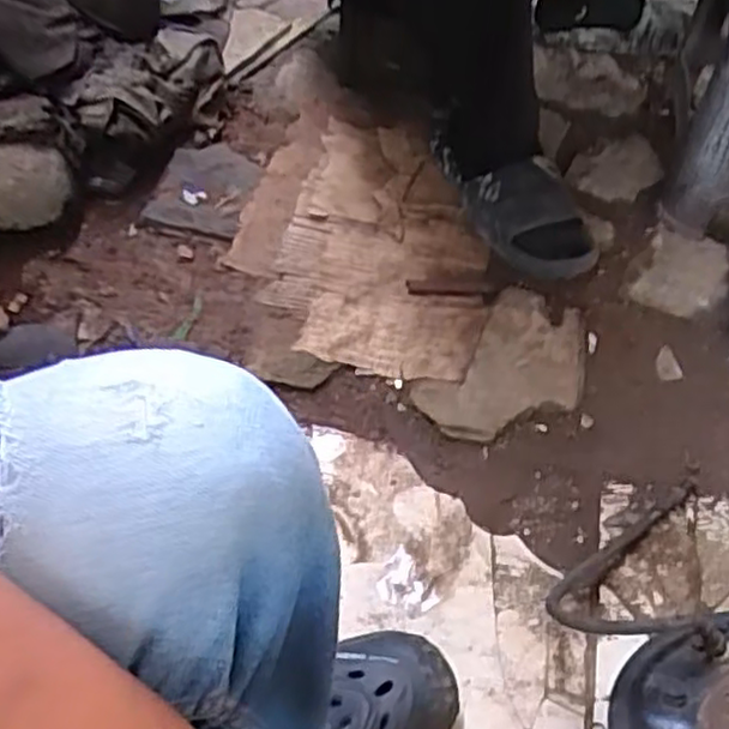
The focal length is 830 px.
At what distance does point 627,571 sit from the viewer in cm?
76.4

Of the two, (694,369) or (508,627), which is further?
(694,369)

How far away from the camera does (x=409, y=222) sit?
1027mm

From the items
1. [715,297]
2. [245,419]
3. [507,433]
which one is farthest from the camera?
[715,297]

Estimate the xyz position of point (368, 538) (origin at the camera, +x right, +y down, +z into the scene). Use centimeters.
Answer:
(0.6, 16.5, 78.5)

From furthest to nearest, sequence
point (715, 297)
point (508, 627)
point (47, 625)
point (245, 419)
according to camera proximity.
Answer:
point (715, 297), point (508, 627), point (245, 419), point (47, 625)

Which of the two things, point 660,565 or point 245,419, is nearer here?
point 245,419

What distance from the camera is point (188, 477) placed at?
0.284 meters

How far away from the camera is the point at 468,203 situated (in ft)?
3.290

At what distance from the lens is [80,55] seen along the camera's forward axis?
40.73 inches

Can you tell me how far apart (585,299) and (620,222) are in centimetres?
14.9

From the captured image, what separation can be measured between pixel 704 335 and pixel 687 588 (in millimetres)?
318

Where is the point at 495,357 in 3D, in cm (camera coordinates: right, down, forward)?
(14.5, -0.7, 89.8)

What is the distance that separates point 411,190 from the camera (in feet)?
3.454

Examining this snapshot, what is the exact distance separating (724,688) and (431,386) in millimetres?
405

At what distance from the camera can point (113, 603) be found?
0.284 meters

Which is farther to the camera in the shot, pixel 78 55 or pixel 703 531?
pixel 78 55

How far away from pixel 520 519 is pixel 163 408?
1.858 ft

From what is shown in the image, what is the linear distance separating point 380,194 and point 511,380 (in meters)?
0.309

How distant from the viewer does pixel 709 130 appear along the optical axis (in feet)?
3.057

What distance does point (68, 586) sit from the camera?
282 millimetres

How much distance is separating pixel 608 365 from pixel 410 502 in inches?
11.39

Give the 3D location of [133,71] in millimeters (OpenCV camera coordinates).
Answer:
(-270, -349, 1040)
